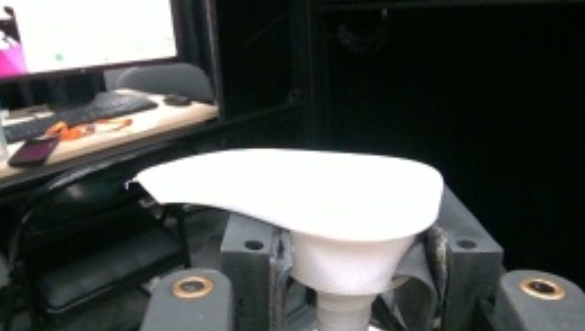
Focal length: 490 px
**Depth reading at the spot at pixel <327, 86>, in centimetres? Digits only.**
144.6

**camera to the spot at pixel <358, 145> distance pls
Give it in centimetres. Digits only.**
148.1

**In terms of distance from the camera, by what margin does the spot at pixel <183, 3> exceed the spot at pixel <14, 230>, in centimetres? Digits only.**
119.6

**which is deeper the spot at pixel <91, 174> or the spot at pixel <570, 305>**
spot at pixel <91, 174>

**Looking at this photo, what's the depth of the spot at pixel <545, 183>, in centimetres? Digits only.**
112.1

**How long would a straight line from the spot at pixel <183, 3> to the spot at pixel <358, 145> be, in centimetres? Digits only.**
118.9

